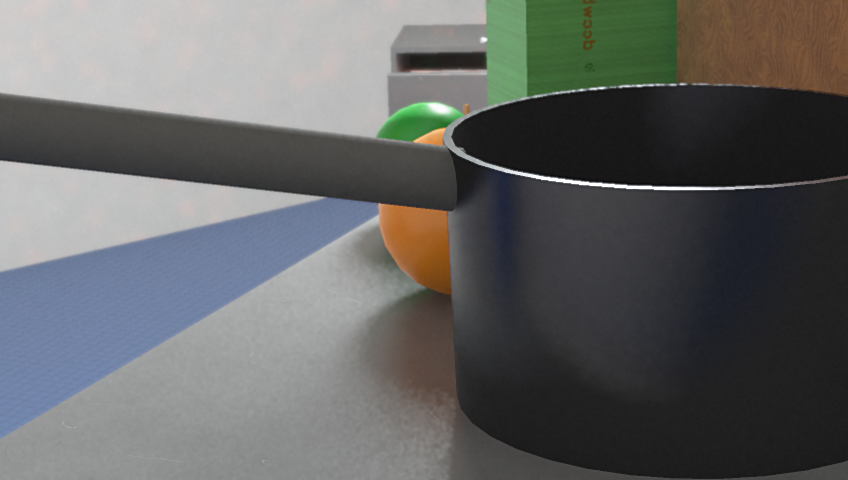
[request] Estimate depth: the spot at <138, 28>.
(a) 138.5 centimetres
(b) 401.7 centimetres
(c) 235.9 centimetres
[reply] (b) 401.7 centimetres
[request] Determine whether the spot at <511, 139> is positioned farther from the camera than the spot at <351, 254>.
(a) Yes
(b) No
[reply] (b) No
[request] Which is closer to where the photo was taken from, the spot at <377, 165> or the spot at <10, 428>?
(a) the spot at <10, 428>
(b) the spot at <377, 165>
[reply] (b) the spot at <377, 165>
[request] Estimate the distance from the camera to the spot at <835, 418>.
(a) 33.3 centimetres
(b) 59.0 centimetres
[reply] (b) 59.0 centimetres
[request] Where along the depth axis is the spot at <345, 394>, counting from the camera?
(a) 46.2 centimetres
(b) 67.1 centimetres
[reply] (b) 67.1 centimetres
[request] What is the true 3D distance from the spot at <138, 28> to the spot at <835, 418>?
(a) 1255.2 centimetres
(b) 354.6 centimetres
(c) 667.2 centimetres
[reply] (b) 354.6 centimetres
[request] Give the 3D distance separating the spot at <345, 394> and the spot at <10, 428>.
(a) 245.2 centimetres
(b) 423.1 centimetres
[reply] (a) 245.2 centimetres
